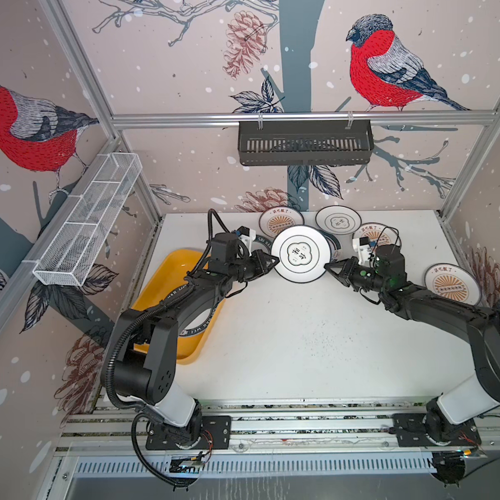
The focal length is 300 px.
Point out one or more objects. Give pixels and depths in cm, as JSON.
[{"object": "black hanging wire basket", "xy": [260, 142], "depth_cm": 95.2}, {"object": "aluminium frame crossbar", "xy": [256, 118], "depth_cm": 91.1}, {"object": "white mesh wire shelf", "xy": [71, 253], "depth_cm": 71.9}, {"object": "white black motif plate back", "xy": [334, 219], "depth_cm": 119.9}]
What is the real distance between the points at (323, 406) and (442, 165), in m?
0.895
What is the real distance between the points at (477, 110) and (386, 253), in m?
0.606
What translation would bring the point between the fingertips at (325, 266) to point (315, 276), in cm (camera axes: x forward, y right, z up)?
-0.9, -2.9, -2.8
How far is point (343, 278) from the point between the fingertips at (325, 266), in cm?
9.7
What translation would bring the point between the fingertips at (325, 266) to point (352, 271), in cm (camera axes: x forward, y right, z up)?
-8.7, 6.0, -0.6
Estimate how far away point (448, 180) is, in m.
1.152
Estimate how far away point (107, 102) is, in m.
0.903
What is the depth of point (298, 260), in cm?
88.6
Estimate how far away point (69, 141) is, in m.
0.805
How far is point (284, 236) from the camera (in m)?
0.902
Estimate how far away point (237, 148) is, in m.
0.874
